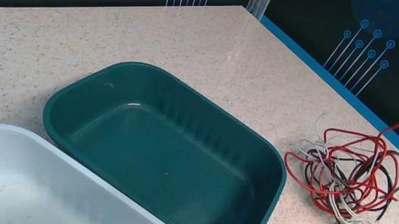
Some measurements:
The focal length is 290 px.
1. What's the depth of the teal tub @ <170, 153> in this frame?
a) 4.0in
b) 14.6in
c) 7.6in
b) 14.6in
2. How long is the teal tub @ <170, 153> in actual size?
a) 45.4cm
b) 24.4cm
b) 24.4cm
